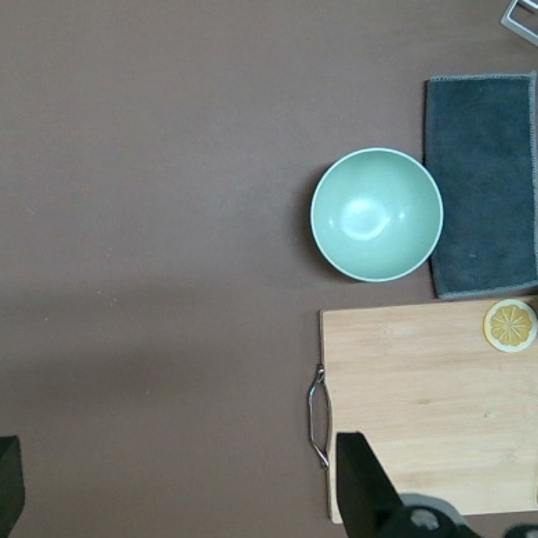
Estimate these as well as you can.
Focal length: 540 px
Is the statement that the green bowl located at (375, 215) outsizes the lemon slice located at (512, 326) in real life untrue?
No.
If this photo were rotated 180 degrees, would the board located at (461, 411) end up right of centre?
No.
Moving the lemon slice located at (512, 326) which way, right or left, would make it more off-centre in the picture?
Right.
